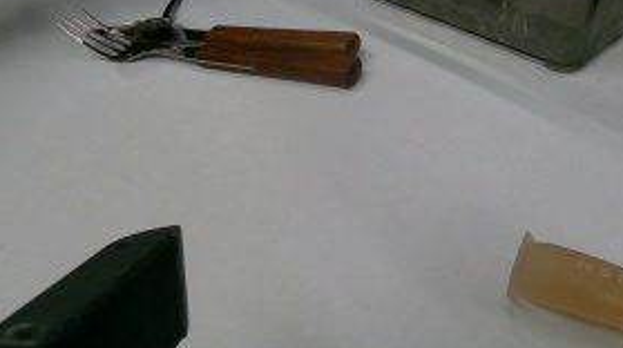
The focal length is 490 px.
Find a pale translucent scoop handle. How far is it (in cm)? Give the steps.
Location: (572, 279)
Edge pixels: (568, 314), (588, 255)
Apparent span = √((588 - 568)² + (314 - 255)²) = 62 px
Physical span ≈ 1.8 cm
Distance = focal length · physical span / apparent span = 490 · 1.8 / 62 = 14.2 cm
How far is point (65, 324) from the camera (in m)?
0.060
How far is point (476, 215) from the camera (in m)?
0.173
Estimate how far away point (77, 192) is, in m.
0.217
